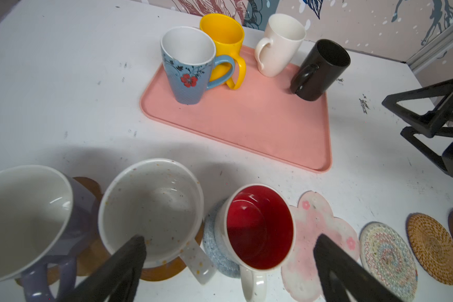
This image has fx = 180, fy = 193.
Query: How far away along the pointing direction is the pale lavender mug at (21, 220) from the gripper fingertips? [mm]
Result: About 79 mm
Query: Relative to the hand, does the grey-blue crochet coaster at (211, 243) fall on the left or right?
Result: Left
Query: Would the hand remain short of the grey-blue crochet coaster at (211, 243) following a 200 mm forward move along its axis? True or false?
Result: False
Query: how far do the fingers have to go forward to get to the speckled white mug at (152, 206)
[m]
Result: About 0.117 m
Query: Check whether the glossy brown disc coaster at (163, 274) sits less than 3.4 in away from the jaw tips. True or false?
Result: False
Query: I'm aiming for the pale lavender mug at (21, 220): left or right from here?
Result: Left
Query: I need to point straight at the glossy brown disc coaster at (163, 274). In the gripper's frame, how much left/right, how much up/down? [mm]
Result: 81 mm to the left, 152 mm down
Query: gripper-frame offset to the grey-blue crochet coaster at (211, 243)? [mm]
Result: 22 mm to the left, 142 mm down, 100 mm forward
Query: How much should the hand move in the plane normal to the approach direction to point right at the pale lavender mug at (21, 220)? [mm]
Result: 228 mm to the left, 71 mm down
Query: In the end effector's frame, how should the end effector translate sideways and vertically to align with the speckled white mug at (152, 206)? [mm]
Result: 101 mm to the left, 92 mm down
